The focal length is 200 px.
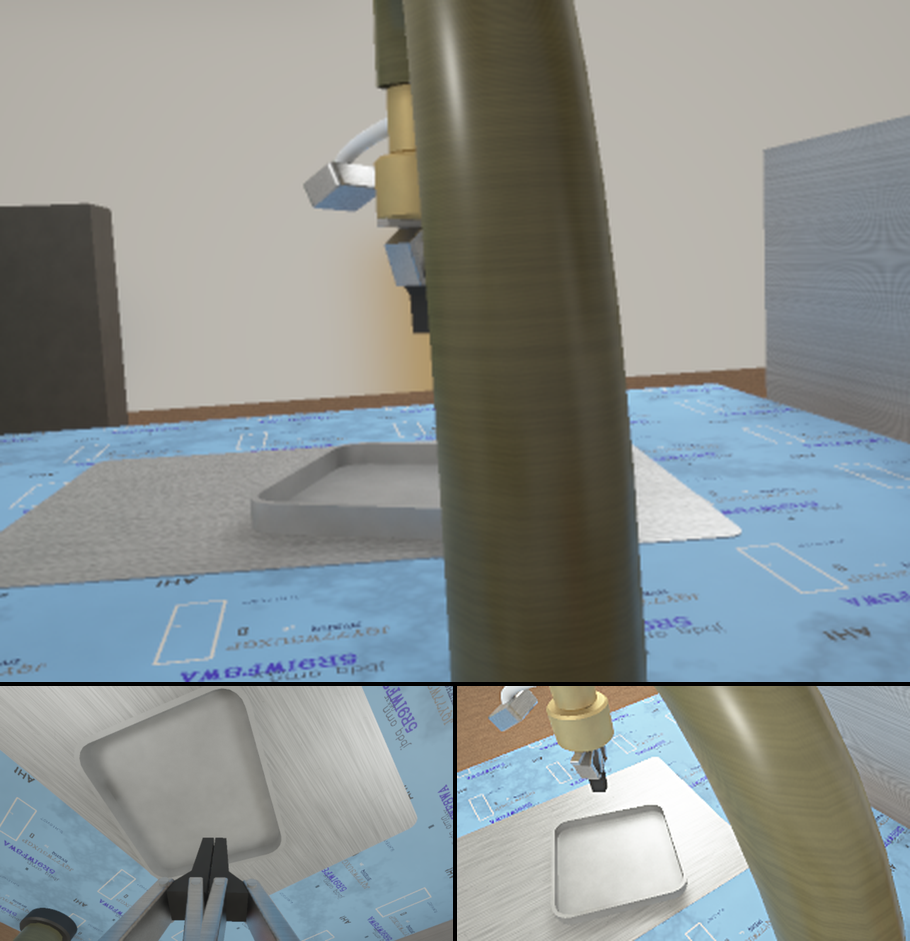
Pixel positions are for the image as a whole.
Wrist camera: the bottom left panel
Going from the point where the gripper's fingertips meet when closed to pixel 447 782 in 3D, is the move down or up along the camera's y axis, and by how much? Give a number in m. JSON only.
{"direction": "up", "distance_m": 0.061}

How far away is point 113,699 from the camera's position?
8.07 inches

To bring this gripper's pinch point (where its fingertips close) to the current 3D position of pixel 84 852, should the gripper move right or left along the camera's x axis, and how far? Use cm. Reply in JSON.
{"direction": "left", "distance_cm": 20.5}

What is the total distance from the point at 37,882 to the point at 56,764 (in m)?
0.228

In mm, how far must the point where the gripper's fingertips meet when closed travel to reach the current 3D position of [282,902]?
251

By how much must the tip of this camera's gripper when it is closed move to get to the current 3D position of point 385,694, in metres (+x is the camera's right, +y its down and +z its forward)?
(0.161, -0.139, 0.057)

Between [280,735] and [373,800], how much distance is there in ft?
0.460

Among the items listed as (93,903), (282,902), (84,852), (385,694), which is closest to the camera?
(385,694)

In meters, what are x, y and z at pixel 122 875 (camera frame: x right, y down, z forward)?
(-0.165, 0.098, 0.320)

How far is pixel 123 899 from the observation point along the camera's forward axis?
0.346 meters

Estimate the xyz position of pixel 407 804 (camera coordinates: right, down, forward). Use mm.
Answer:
(218, -10, 243)

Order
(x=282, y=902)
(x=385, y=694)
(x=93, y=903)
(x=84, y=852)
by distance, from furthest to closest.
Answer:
(x=93, y=903), (x=282, y=902), (x=84, y=852), (x=385, y=694)

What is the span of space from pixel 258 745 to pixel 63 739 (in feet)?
0.713

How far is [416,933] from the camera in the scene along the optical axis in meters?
0.405

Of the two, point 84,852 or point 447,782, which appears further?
point 84,852

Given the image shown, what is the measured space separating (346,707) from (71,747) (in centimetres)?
29.8

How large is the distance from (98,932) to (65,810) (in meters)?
0.271

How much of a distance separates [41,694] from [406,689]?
36.1 centimetres

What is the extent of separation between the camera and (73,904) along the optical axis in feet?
1.173

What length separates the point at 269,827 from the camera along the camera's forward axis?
262 mm

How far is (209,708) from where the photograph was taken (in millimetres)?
202

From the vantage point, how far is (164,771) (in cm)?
23.4

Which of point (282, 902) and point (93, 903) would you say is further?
point (93, 903)

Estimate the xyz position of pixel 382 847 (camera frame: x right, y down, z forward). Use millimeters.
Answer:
(212, 46, 273)

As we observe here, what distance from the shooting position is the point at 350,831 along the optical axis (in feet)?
0.862

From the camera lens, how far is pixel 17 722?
0.220 m

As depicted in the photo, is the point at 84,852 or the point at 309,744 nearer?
the point at 309,744
